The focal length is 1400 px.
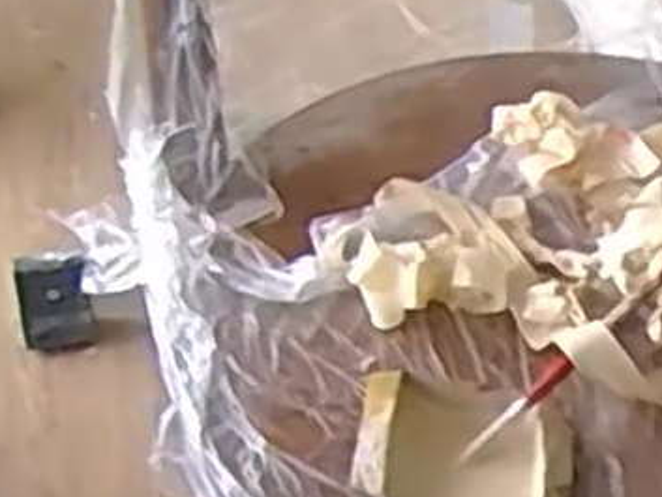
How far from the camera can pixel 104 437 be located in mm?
1266

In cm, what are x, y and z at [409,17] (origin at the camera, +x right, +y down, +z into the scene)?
(5.4, -15.7, 95.0)

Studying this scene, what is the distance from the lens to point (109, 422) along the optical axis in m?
1.283

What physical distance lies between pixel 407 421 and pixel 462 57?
35.1 cm

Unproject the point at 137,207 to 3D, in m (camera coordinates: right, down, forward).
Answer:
(-0.117, -0.025, 0.843)

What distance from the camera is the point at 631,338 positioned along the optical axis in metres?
0.763

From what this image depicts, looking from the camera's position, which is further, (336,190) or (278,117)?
(278,117)

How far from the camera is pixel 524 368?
2.490 feet

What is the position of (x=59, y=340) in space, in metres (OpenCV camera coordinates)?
(-0.262, 0.088, 1.347)

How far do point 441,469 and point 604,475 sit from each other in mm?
79

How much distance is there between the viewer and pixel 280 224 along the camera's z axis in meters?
0.833

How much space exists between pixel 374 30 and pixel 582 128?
0.170m

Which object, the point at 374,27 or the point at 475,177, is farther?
the point at 374,27

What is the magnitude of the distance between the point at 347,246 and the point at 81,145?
918mm

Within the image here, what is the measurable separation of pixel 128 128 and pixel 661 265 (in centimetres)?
31.9

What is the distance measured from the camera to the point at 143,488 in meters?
1.200

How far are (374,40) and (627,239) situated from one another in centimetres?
26.0

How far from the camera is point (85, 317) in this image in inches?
52.59

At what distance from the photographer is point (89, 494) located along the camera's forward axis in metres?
1.221

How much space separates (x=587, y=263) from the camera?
2.637ft
